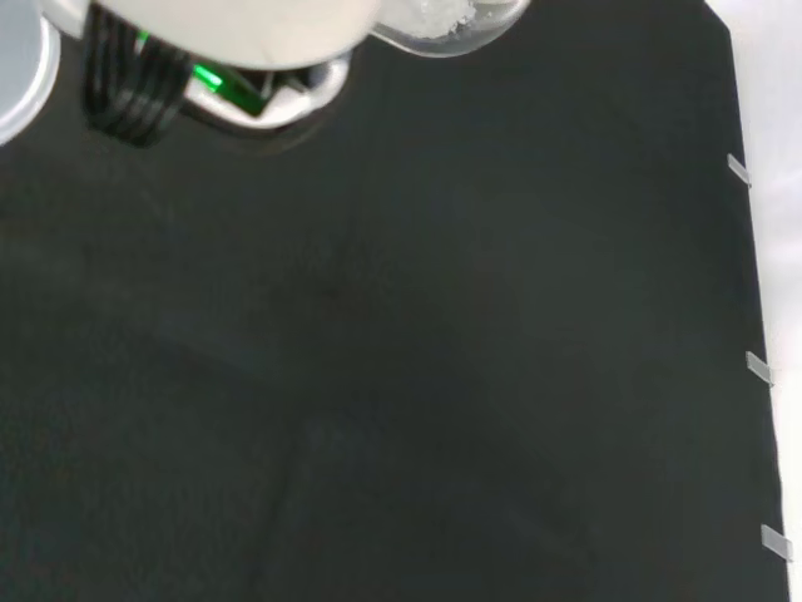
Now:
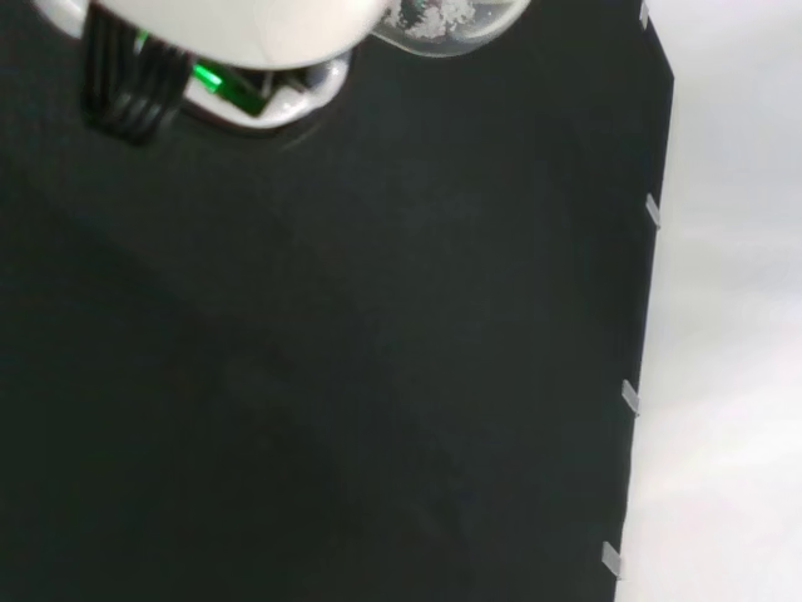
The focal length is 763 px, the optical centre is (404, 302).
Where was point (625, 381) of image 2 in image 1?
[749, 353]
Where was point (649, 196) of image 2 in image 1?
[730, 156]
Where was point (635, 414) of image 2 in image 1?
[769, 385]
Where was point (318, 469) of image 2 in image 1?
[421, 510]
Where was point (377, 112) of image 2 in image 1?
[408, 152]
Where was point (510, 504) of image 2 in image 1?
[642, 507]
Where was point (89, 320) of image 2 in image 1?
[165, 415]
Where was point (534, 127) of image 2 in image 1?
[580, 120]
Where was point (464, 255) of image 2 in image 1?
[531, 266]
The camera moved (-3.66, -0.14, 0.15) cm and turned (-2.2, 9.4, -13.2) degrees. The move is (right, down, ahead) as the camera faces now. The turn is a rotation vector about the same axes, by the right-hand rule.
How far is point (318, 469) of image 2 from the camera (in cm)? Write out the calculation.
In image 1: (421, 510)
Lens distortion: small
Corrected for the turn = (421, 510) rotated by (2.2, -9.4, 13.2) degrees = (251, 466)
Disparity in x = 251 - 318 = -67 px
Pixels from centre = 251 - 404 = -153 px
Depth = (focal length * move right - pixels from centre * move ahead) / disparity = (763 * (-3.66) - (-153) * 0.15) / (-67) = (-2792.58 - (-22.95)) / (-67) = -2769.63 / (-67) = 41.3 cm
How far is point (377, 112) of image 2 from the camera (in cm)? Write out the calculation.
In image 1: (408, 152)
Lens distortion: small
Corrected for the turn = (408, 152) rotated by (2.2, -9.4, 13.2) degrees = (321, 110)
Disparity in x = 321 - 377 = -56 px
Pixels from centre = 321 - 404 = -83 px
Depth = (focal length * move right - pixels from centre * move ahead) / disparity = (763 * (-3.66) - (-83) * 0.15) / (-56) = (-2792.58 - (-12.45)) / (-56) = -2780.13 / (-56) = 49.6 cm
